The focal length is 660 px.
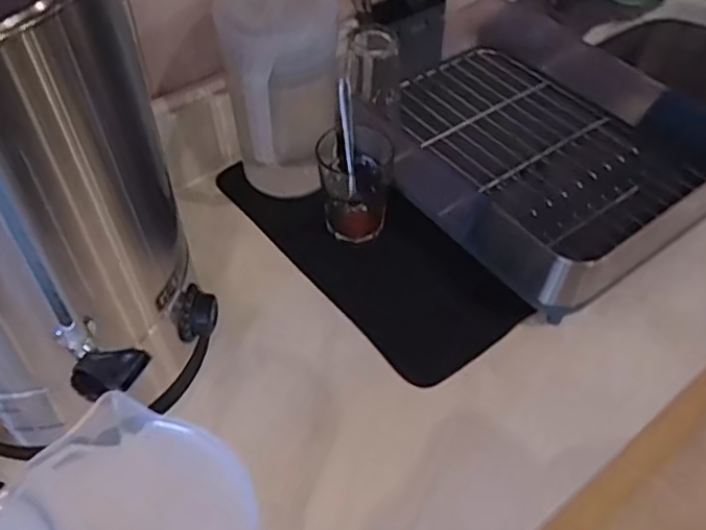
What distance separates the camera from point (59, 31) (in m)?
0.42

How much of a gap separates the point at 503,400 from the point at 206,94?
0.48 meters

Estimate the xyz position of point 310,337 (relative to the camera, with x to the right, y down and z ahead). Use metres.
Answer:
(-0.044, 0.076, 0.689)

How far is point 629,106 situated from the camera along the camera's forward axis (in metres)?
0.93

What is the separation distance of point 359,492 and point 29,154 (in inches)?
15.30

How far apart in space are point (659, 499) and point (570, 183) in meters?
1.09

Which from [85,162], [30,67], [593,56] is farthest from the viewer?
[593,56]

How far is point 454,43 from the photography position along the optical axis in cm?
106.7

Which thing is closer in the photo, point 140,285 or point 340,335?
point 140,285

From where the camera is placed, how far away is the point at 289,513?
22.58 inches

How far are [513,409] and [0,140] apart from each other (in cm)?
48.8

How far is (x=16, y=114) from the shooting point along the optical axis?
43.4 cm

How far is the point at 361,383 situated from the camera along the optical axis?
0.65 m

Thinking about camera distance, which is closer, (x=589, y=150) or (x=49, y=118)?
(x=49, y=118)

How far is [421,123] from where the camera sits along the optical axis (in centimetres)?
85.8

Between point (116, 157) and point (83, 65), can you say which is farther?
point (116, 157)

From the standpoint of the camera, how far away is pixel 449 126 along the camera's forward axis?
2.818 ft

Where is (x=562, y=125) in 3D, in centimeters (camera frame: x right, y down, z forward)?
(27.1, -18.1, 85.2)

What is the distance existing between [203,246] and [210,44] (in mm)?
241

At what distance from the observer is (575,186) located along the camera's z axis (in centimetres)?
74.0

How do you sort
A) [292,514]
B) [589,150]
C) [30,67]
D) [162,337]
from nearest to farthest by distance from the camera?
[30,67] → [292,514] → [162,337] → [589,150]

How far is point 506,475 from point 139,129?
17.24 inches

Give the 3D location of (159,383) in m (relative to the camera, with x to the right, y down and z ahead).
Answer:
(-0.201, 0.123, 0.683)
